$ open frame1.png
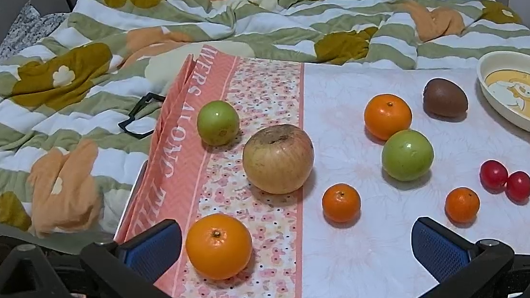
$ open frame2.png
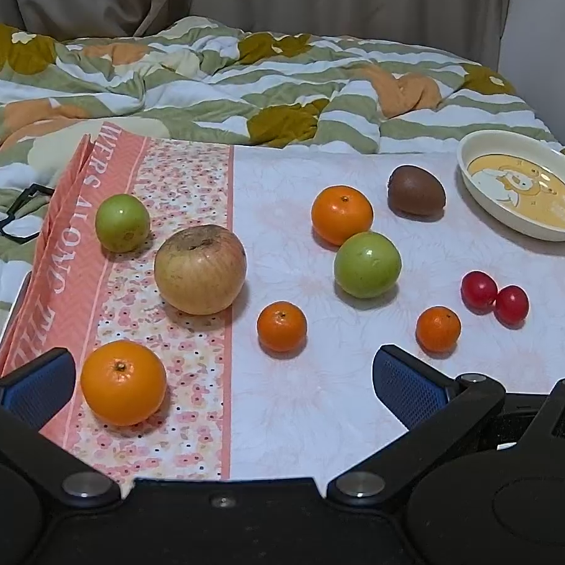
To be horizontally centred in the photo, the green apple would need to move left.
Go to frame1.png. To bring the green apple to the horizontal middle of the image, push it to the left.
